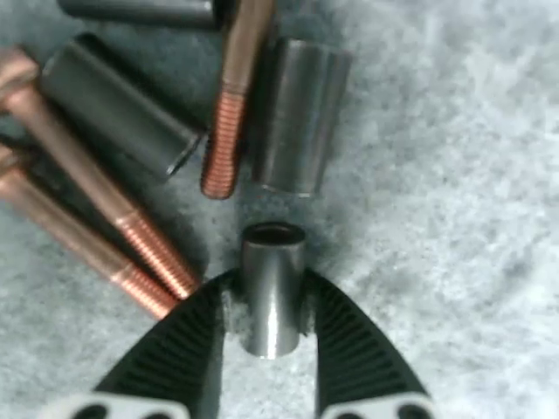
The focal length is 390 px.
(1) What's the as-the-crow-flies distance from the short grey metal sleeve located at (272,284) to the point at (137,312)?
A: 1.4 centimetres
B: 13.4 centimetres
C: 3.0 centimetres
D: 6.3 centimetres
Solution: D: 6.3 centimetres
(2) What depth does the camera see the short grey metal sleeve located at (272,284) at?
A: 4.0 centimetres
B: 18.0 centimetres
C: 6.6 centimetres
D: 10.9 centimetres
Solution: D: 10.9 centimetres
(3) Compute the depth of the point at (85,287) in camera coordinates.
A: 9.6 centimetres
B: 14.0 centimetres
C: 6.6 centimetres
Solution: B: 14.0 centimetres
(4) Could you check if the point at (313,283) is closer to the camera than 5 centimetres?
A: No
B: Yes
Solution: A: No
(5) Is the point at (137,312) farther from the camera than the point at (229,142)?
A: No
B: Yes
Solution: B: Yes
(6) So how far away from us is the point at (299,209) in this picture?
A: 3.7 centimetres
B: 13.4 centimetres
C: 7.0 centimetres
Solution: B: 13.4 centimetres
